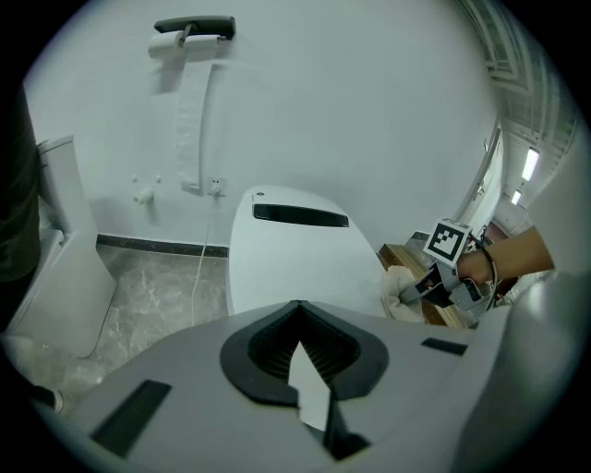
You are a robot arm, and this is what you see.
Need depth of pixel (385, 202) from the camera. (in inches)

roughly 31.7 in

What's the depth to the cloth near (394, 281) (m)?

roughly 0.262 m

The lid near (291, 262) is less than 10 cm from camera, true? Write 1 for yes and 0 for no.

0

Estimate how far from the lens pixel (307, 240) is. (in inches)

roughly 12.9 in

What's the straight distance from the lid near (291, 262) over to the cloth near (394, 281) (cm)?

roughly 23.1 cm

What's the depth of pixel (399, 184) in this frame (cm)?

roughly 73.7 cm

